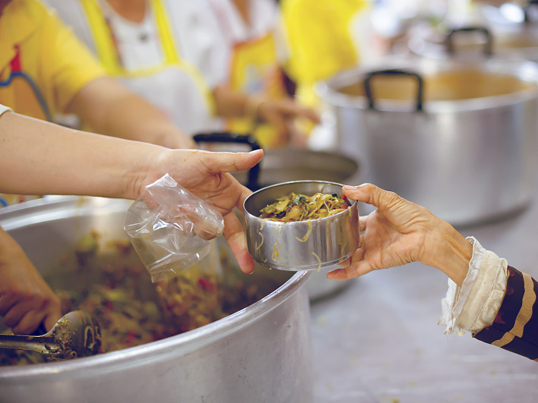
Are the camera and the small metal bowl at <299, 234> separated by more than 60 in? No
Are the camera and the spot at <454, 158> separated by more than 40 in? Yes
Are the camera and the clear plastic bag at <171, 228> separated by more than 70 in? No
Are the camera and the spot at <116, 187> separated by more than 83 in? No
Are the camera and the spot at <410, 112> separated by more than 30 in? Yes
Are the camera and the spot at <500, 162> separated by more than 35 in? Yes
